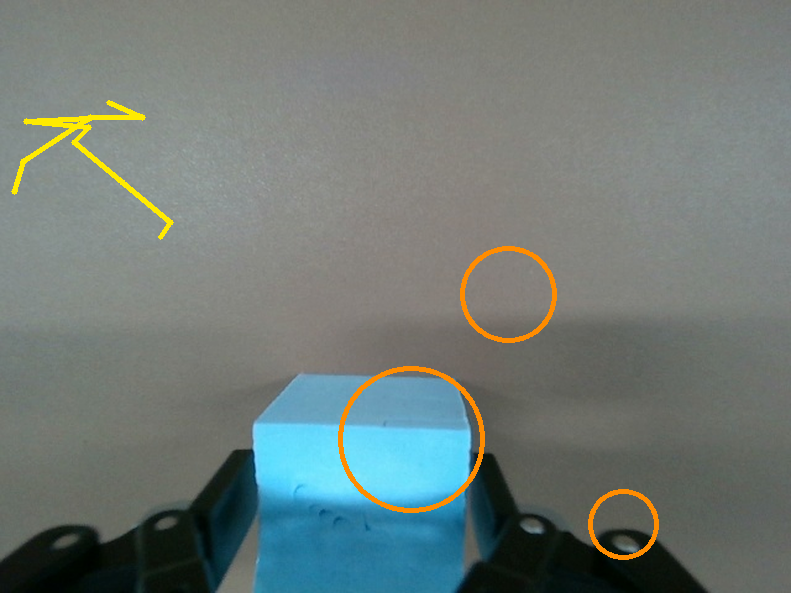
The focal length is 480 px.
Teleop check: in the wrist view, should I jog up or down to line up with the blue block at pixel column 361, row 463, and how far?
up by 16 mm

